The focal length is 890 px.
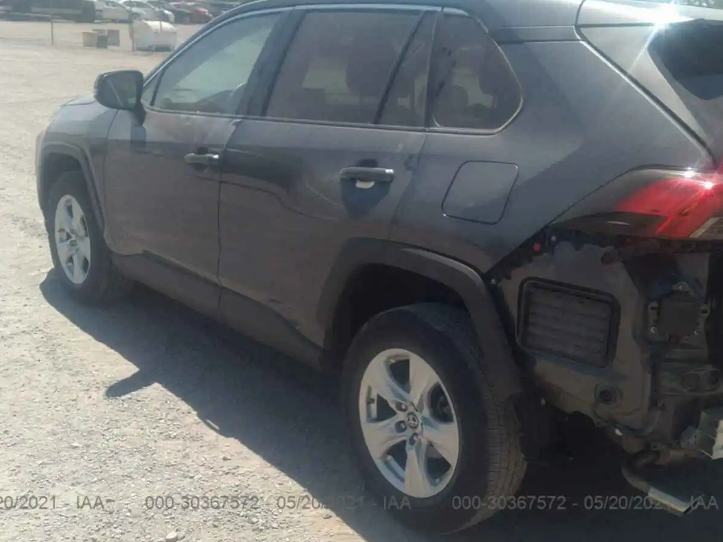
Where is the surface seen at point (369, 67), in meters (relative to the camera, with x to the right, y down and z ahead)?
(0.03, -0.83, 3.63)

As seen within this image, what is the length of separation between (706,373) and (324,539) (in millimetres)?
1560

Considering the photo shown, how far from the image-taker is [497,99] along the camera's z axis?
305cm

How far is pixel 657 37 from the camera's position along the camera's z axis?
2.78m

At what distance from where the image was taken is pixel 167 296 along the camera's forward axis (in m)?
4.96

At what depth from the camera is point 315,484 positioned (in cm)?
371

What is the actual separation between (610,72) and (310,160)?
133 centimetres

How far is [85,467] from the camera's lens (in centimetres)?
379

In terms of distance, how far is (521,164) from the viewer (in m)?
2.83

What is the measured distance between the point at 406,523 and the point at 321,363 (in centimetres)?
78

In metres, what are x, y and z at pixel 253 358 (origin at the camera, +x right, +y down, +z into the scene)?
(-0.60, 0.49, 4.98)

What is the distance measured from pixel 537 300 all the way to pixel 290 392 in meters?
2.11

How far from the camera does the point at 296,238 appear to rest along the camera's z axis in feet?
12.1

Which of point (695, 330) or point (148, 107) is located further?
point (148, 107)

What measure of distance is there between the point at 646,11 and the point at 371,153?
3.66 ft

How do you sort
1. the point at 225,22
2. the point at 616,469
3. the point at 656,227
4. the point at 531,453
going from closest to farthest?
the point at 656,227 → the point at 531,453 → the point at 616,469 → the point at 225,22

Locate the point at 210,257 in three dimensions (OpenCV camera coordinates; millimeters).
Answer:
(-712, -61, 4301)

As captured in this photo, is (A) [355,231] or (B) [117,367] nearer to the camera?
(A) [355,231]

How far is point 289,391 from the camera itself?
4.58 metres

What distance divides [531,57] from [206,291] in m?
2.10

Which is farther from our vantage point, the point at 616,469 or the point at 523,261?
the point at 616,469

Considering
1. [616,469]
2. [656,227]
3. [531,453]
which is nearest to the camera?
[656,227]

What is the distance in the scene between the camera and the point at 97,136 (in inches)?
205
